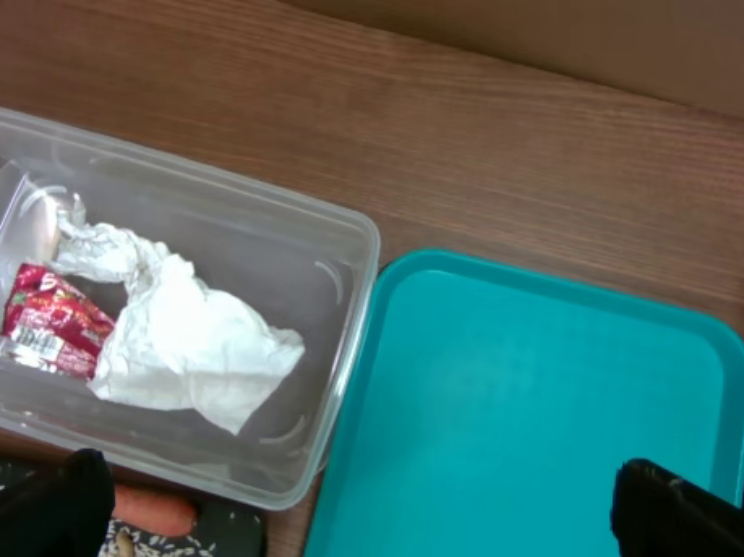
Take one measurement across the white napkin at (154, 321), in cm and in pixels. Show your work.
Real size ~ 10.8 cm
Opposite edges: (103, 399), (192, 266)
Size in pixels = sqrt((192 - 103)**2 + (399 - 266)**2) = 160 px
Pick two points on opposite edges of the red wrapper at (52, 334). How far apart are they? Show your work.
Real size ~ 6.7 cm
Opposite edges: (40, 369), (71, 285)
Size in pixels = sqrt((71 - 40)**2 + (369 - 285)**2) = 90 px
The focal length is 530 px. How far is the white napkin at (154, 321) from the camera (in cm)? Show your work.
Distance from the camera = focal length * real size / size in pixels = 530 * 10.8 / 160 = 35.8 cm
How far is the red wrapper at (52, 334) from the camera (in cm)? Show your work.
Distance from the camera = focal length * real size / size in pixels = 530 * 6.7 / 90 = 39.5 cm
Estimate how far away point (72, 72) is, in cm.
45.7
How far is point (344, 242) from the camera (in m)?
0.382
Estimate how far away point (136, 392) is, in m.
0.364
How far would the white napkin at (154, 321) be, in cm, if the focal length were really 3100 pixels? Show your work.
Distance from the camera = focal length * real size / size in pixels = 3100 * 10.8 / 160 = 209.2 cm
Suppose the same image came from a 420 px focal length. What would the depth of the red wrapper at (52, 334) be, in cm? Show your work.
Distance from the camera = focal length * real size / size in pixels = 420 * 6.7 / 90 = 31.3 cm
